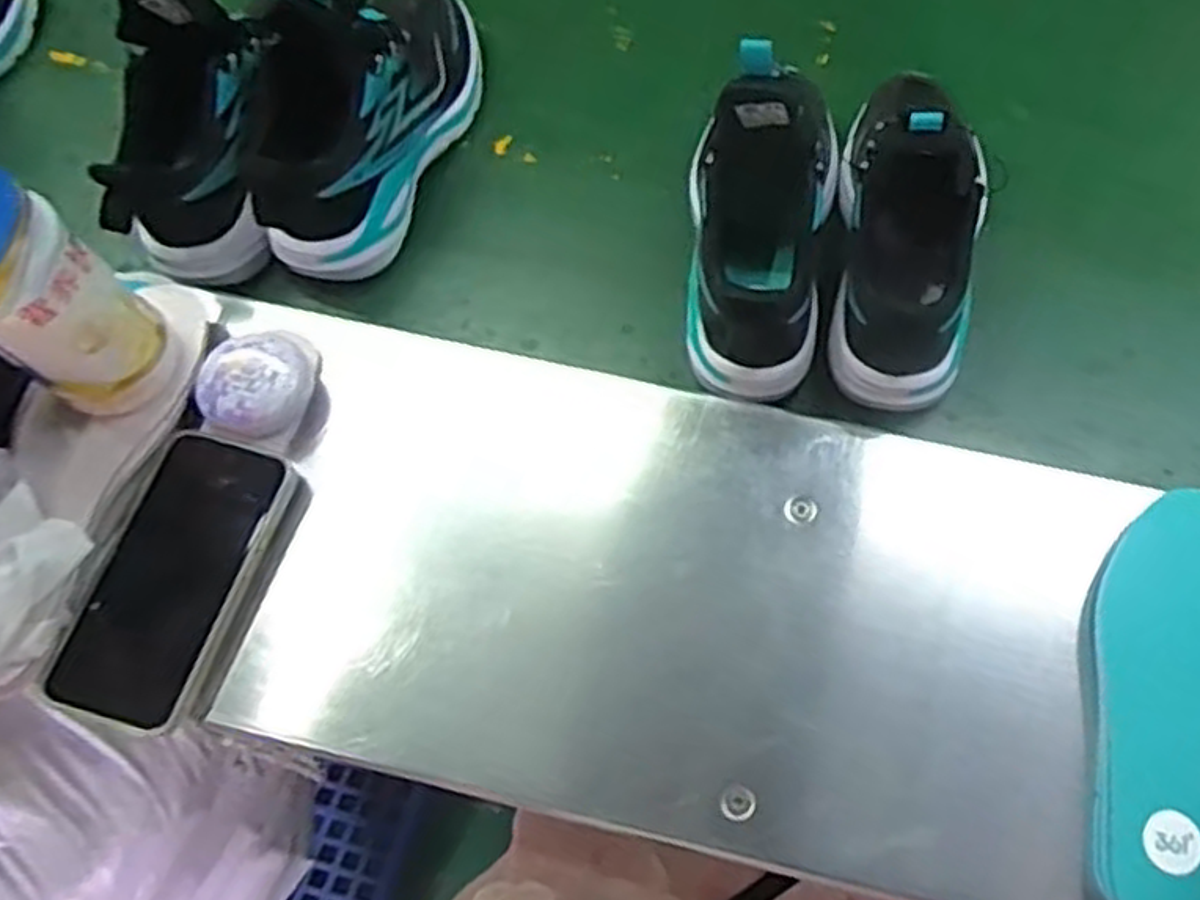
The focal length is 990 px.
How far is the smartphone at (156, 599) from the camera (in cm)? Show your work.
Edges: (234, 443), (114, 722)
Physical size across the line of sight ≈ 15.9 cm
Size in the image = √((234 − 114)² + (722 − 443)²) = 304 px
Distance from the camera = focal length × physical size ÷ size in the image = 990 × 15.9 ÷ 304 = 51.8 cm
